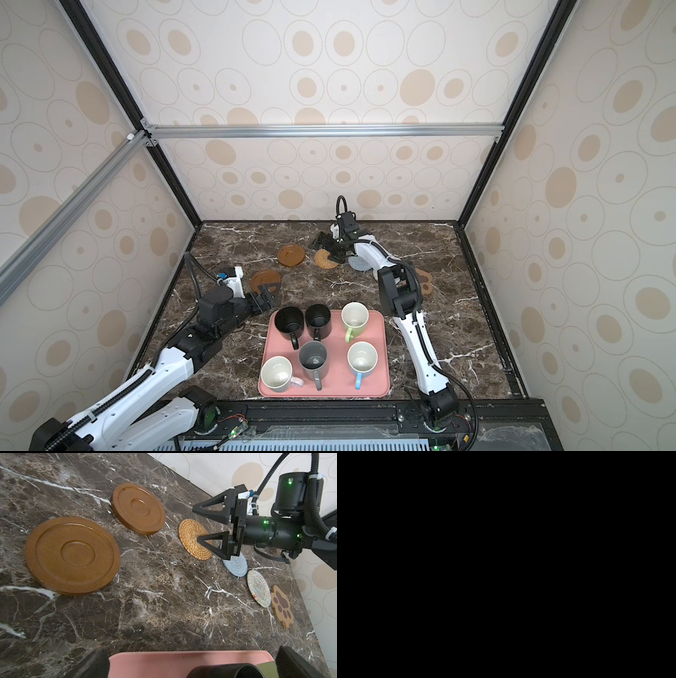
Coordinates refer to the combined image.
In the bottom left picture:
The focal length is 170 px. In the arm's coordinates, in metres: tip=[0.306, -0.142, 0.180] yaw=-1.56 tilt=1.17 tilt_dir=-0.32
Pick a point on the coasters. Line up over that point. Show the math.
Coasters: pixel (72, 555)
Where the gripper would land: (103, 674)
Error right in the picture ~ -0.078 m
Error up in the picture ~ 0.129 m
Picture right, in the arm's axes = (cos(yaw), sin(yaw)) = (cos(-1.56), sin(-1.56)) = (0.011, -1.000)
Picture up, in the arm's axes = (-sin(yaw), cos(yaw)) = (1.000, 0.011)
Move = error right * picture right + error up * picture up = -0.078 * (0.011, -1.000) + 0.129 * (1.000, 0.011) = (0.128, 0.079) m
Target = tip + move = (0.306, -0.142) + (0.128, 0.079) = (0.434, -0.063) m
Length of the move = sqrt(0.128**2 + 0.079**2) = 0.150 m
Lined up before the move (within 0.02 m)? 0.150 >= 0.02, so no
